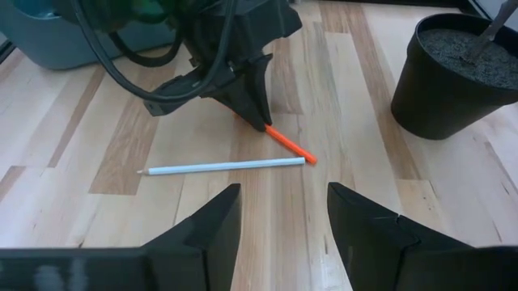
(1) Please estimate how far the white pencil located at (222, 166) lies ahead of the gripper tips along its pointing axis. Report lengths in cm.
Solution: 15.6 cm.
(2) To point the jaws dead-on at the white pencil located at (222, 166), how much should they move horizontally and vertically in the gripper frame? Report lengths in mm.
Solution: Left 49 mm / down 60 mm.
